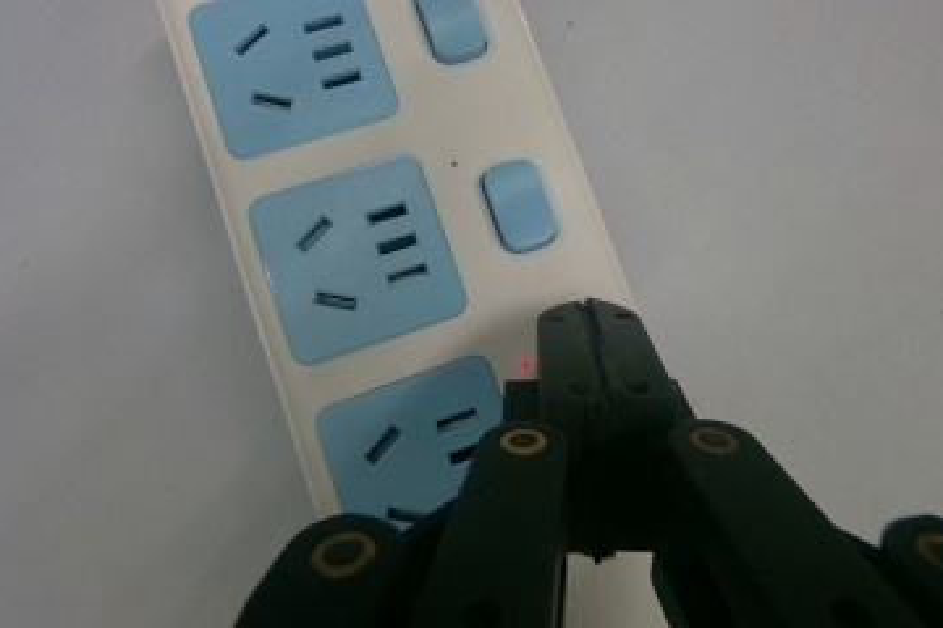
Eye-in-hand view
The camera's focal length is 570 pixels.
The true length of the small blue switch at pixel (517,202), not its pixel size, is 1.8 cm.
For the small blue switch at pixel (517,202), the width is 1.2 cm.
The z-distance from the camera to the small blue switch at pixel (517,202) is 11.5 cm.
